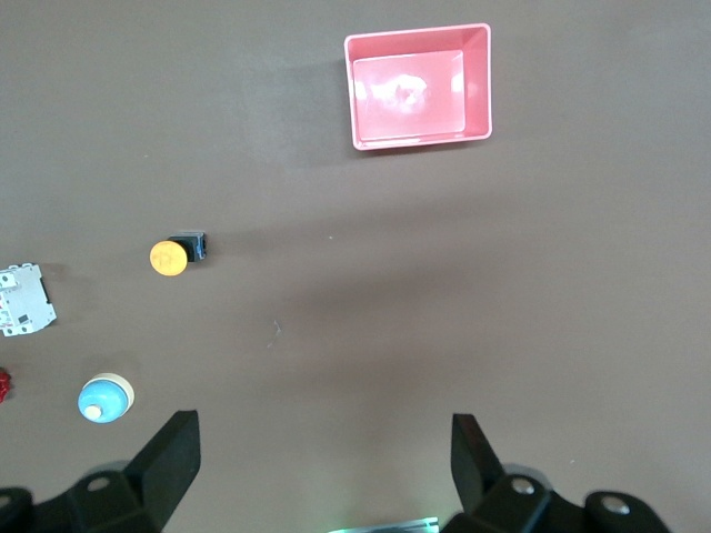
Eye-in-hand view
(1) which of point (152, 515) and point (454, 480) does the camera see from farther away
Solution: Point (454, 480) is more distant.
